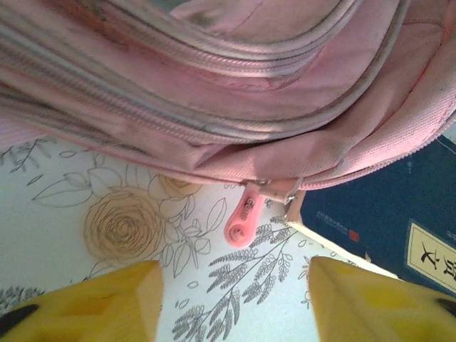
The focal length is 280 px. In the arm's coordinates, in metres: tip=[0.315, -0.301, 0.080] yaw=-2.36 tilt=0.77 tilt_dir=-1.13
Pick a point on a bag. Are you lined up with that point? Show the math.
Bag: pixel (214, 86)
Where the gripper would land, going straight down: (200, 263)
Error right in the image ≈ -0.009 m (measured in the arm's xy plane; from this camera angle, the point appears right of the landing spot)
Error up in the image ≈ 0.066 m
Image right, in the arm's axes = (cos(yaw), sin(yaw)) = (cos(-2.36), sin(-2.36)) = (-0.710, -0.704)
Image up, in the arm's axes = (-sin(yaw), cos(yaw)) = (0.704, -0.710)
Move = error right × image right + error up × image up = -0.009 × (-0.710, -0.704) + 0.066 × (0.704, -0.710) = (0.053, -0.041) m
New position = tip + move = (0.315, -0.301) + (0.053, -0.041) = (0.368, -0.342) m
Length of the move = √(0.053² + (-0.041)²) = 0.067 m
Lined up (within 0.02 m)? 0.067 ≥ 0.02, so no
